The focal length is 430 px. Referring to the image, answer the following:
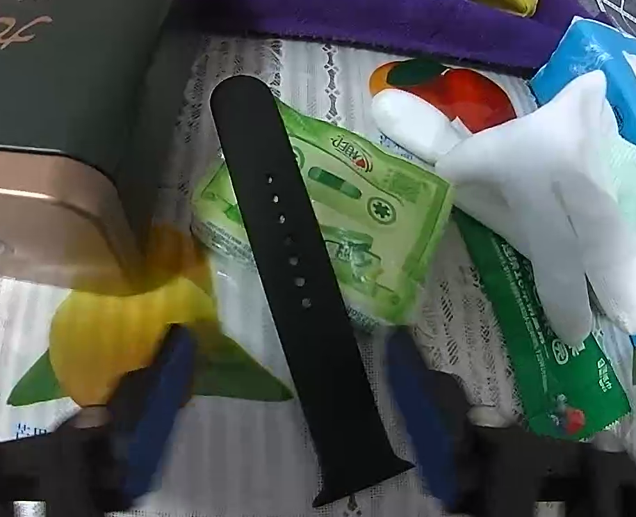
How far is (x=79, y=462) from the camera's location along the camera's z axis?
0.061 meters

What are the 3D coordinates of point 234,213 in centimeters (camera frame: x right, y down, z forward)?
(-2.4, -1.3, 12.1)

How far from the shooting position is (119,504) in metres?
0.063

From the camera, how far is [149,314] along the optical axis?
0.409ft

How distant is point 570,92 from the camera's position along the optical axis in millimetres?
123

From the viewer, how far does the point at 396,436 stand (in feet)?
0.415

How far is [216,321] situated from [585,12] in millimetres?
304

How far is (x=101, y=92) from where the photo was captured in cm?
7.9

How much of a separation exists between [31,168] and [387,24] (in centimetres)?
16.5

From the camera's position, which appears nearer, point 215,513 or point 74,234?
point 74,234

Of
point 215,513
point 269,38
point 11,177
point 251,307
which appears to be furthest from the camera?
point 269,38

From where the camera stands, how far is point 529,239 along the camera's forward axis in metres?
0.141

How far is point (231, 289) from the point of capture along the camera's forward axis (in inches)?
5.28

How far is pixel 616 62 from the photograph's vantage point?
150 mm

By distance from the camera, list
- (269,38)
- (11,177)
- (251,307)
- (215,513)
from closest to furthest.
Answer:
(11,177), (215,513), (251,307), (269,38)

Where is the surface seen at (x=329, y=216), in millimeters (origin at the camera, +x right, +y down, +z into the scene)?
(3, -12, 122)

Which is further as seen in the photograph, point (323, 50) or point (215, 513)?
point (323, 50)

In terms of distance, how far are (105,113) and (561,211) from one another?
13.6 centimetres

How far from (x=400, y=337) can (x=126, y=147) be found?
0.085 metres

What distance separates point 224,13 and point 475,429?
177mm

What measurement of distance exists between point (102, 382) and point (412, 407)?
0.088m

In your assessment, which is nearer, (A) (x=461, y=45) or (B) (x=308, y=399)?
(B) (x=308, y=399)

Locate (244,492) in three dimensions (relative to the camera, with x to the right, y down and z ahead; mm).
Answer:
(-20, 69, 111)
